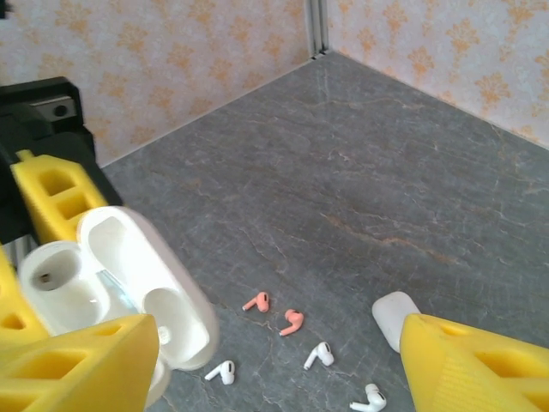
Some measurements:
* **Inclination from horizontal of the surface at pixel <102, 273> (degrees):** 44
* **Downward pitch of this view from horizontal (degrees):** 48
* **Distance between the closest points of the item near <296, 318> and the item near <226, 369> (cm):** 5.7
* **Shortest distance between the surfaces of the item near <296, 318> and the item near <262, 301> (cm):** 2.2
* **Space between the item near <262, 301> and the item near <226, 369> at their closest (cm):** 6.0
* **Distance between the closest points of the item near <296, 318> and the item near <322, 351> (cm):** 2.9
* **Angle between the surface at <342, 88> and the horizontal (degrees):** 0
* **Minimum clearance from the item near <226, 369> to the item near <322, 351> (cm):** 7.3
